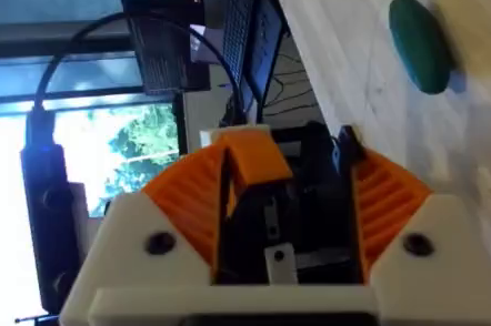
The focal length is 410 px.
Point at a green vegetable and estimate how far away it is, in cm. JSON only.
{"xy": [419, 41], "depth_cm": 29.5}
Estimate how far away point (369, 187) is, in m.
0.147
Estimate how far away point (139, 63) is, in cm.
209.1
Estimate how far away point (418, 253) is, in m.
0.117
